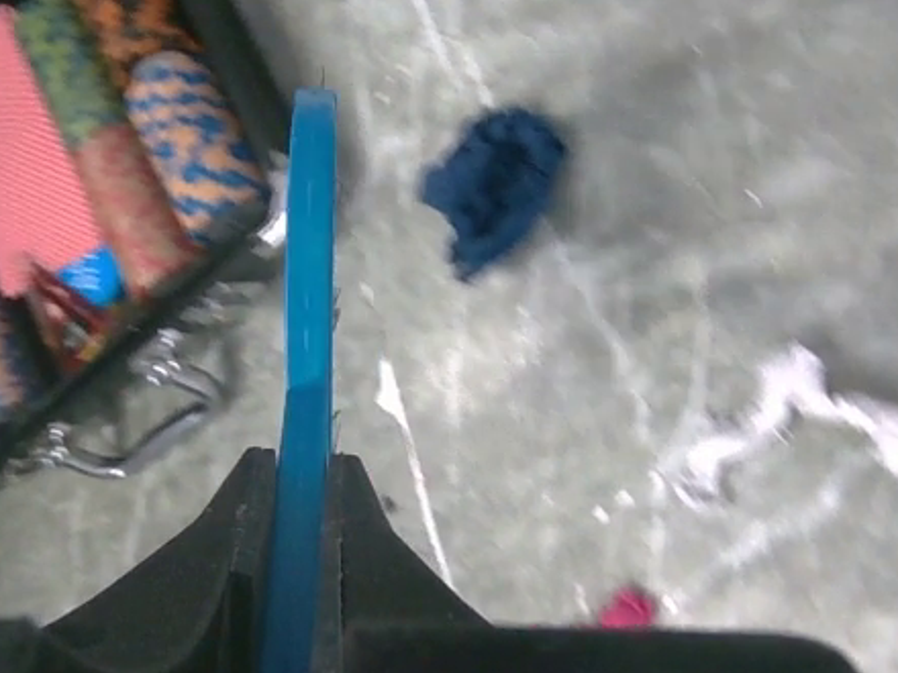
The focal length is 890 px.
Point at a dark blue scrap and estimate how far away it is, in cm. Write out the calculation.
Location: (496, 180)
Edge pixels: (454, 231), (551, 119)
Apparent span = sqrt((551 - 454)^2 + (231 - 119)^2) = 148 px
Real span ≈ 4.7 cm
Distance from the camera = focal length * real span / apparent span = 890 * 4.7 / 148 = 28.3 cm
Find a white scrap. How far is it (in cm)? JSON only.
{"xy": [805, 408], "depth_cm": 25.7}
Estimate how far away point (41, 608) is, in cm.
52.0
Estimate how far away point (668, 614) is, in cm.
29.1
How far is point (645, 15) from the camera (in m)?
0.27
